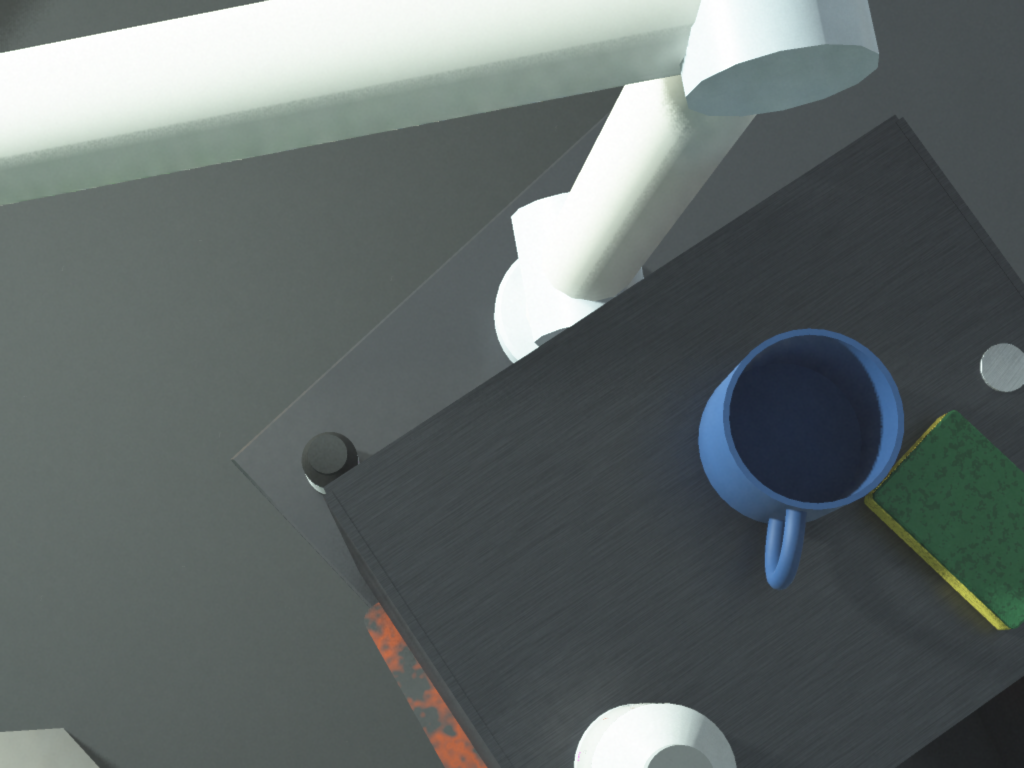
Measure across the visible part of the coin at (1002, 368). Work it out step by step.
True span ~ 2.6 cm
Edge pixels: (1002, 343), (1002, 391)
Apparent span = 391 - 343 = 48 px
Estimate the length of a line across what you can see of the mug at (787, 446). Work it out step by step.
True span ~ 10.8 cm
Edge pixels: (734, 508), (871, 353)
Apparent span = sqrt((871 - 734)**2 + (508 - 353)**2) = 207 px
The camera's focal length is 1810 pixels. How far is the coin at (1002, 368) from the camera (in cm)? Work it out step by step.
Distance from the camera = focal length * true span / apparent span = 1810 * 2.6 / 48 = 98.0 cm
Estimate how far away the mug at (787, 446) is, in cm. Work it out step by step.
Distance from the camera = focal length * true span / apparent span = 1810 * 10.8 / 207 = 94.4 cm
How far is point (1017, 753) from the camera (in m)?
1.411
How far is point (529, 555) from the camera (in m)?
0.924
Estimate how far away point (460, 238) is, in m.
2.163
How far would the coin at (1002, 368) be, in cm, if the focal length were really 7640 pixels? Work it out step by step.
Distance from the camera = focal length * true span / apparent span = 7640 * 2.6 / 48 = 413.8 cm
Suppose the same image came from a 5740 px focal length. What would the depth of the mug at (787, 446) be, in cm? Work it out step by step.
Distance from the camera = focal length * true span / apparent span = 5740 * 10.8 / 207 = 299.5 cm
